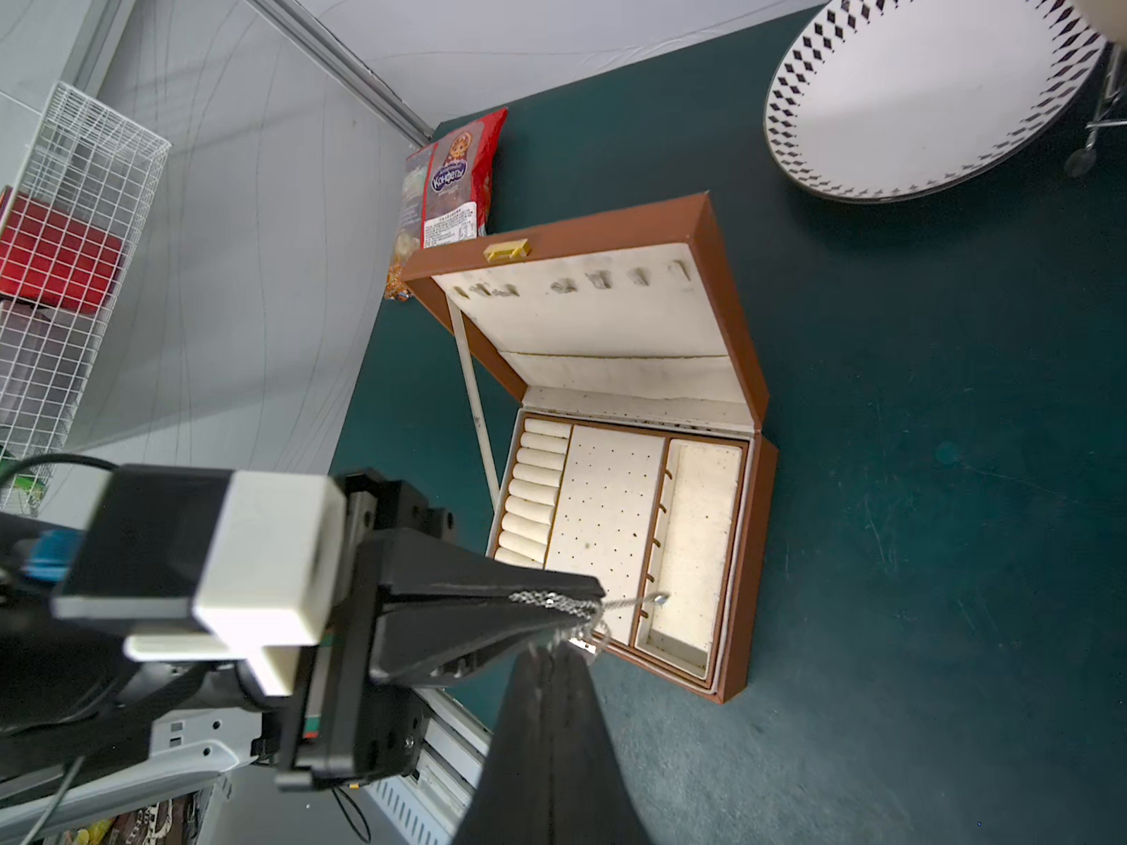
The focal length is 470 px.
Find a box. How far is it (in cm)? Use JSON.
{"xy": [598, 303], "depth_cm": 30.7}
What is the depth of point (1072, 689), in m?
0.263
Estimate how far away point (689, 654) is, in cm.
33.9
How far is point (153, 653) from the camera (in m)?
0.114
